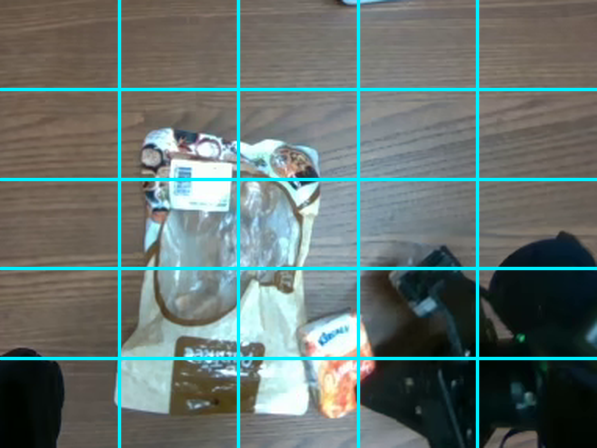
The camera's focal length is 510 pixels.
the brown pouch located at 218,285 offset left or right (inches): left 2.6
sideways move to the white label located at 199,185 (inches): left 3.2
